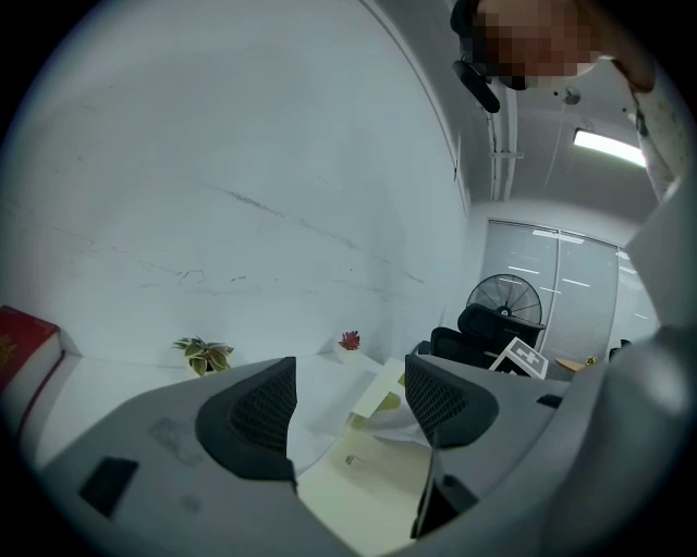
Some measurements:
From the lens, point [428, 307] is about 1.14 m away.
From the lens, point [403, 280] is about 0.72 m away.
From the lens, point [248, 347] is about 0.28 m away.
